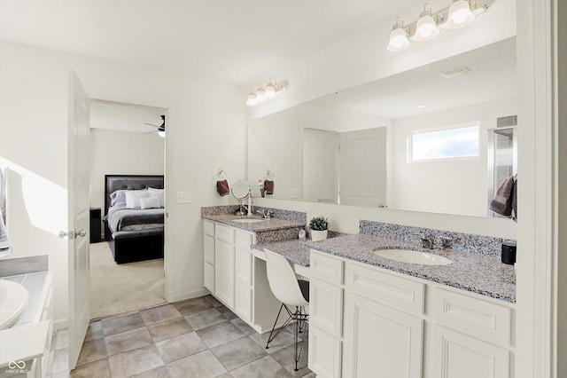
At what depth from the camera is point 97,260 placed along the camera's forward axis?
471cm

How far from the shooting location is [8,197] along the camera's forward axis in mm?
2402

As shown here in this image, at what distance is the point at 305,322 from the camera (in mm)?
2625

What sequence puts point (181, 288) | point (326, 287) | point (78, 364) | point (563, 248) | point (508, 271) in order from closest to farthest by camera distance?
point (563, 248) → point (508, 271) → point (326, 287) → point (78, 364) → point (181, 288)

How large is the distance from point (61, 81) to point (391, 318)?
3.10 m

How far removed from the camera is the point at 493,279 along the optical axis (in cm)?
118

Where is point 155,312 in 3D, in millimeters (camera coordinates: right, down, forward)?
(-1254, 1210, 2912)

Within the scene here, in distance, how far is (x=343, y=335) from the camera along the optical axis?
1.61 metres

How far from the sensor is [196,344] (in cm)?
233

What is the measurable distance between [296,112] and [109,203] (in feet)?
17.8

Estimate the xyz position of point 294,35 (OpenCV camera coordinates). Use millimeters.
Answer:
(86, -1198, 2318)

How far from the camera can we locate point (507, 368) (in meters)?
1.03

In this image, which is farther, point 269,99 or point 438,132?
point 269,99

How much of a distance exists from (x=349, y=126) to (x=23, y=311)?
2237mm

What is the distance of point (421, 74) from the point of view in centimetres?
184

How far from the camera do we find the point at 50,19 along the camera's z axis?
6.82 feet

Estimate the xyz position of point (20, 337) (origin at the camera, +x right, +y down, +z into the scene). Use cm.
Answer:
(-81, 46, 92)

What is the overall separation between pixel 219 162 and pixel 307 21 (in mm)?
1807

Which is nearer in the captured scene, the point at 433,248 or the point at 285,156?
the point at 433,248

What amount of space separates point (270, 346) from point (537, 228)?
1998 mm

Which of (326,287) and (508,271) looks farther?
(326,287)

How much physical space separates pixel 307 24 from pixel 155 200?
4.85 meters

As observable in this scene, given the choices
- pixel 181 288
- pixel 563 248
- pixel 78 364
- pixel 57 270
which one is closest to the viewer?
pixel 563 248
